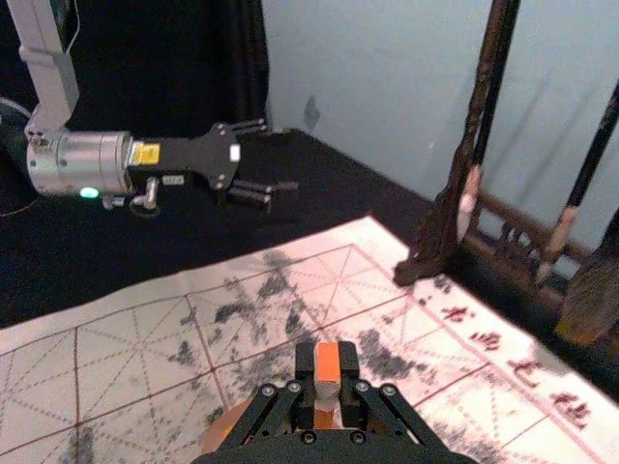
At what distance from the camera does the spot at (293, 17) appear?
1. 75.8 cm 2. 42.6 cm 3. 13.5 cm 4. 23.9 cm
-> 1.
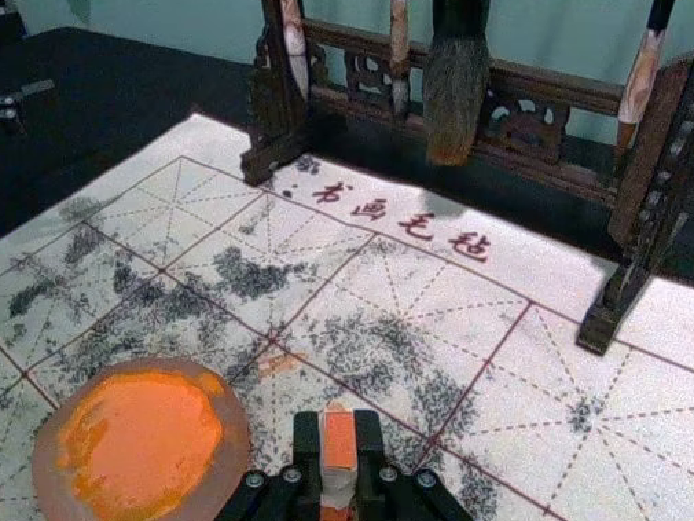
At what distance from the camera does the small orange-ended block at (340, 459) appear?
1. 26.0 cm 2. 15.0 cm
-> 2.
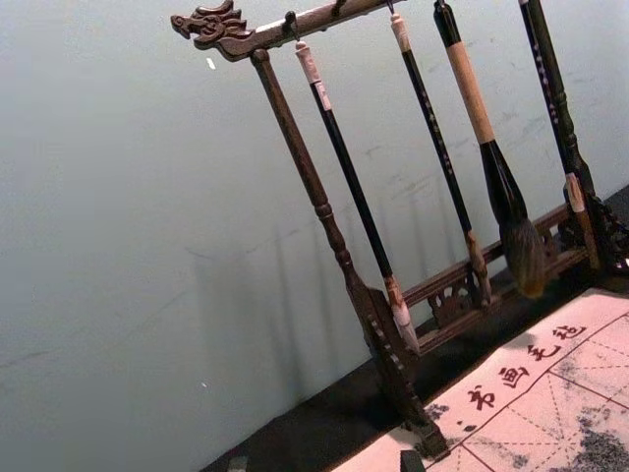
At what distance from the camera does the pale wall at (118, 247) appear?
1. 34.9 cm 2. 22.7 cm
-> 1.
